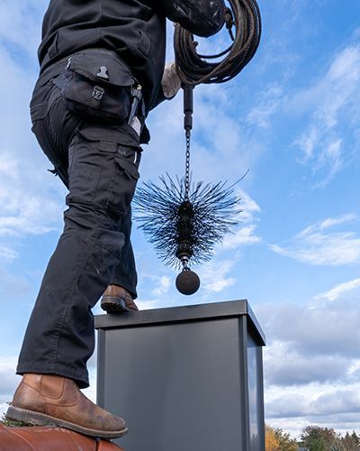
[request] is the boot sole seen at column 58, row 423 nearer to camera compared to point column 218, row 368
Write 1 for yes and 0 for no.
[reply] 1
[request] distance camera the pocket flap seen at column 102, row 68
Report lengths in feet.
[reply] 8.3 ft.
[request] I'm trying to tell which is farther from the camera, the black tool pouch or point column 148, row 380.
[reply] Point column 148, row 380.
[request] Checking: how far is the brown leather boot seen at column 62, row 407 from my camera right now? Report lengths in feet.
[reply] 7.7 ft.
